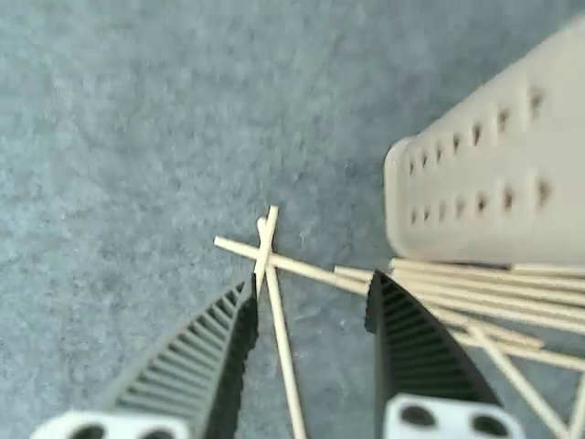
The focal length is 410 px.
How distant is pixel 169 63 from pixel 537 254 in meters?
0.206

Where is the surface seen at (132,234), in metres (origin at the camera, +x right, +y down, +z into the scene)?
(-0.086, 0.008, 0.224)

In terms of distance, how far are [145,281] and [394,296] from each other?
0.494ft

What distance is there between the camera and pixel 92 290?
22.0 centimetres

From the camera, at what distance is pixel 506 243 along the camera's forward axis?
138mm

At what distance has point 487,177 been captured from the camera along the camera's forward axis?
14.6 cm

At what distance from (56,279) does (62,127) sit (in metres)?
0.082

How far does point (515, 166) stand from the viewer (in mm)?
131

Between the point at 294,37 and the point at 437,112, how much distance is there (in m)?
0.095

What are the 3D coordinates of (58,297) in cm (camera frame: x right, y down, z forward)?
(-12.2, 4.1, 21.8)

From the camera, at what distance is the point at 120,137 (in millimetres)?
228

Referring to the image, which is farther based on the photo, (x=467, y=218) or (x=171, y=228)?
(x=171, y=228)

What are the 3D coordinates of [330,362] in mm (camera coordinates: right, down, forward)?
(22, 78, 227)

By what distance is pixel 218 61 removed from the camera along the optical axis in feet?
0.780

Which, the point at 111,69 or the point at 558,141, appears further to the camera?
the point at 111,69

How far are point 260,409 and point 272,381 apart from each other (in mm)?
15

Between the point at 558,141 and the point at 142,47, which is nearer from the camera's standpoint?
the point at 558,141

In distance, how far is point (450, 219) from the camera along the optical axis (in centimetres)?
17.3

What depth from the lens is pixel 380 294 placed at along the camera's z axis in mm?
119

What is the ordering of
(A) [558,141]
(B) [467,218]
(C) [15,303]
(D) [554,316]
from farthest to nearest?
(D) [554,316] → (C) [15,303] → (B) [467,218] → (A) [558,141]

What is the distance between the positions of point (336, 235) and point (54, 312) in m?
0.156

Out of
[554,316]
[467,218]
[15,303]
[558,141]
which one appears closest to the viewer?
[558,141]

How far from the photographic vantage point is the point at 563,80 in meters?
0.111
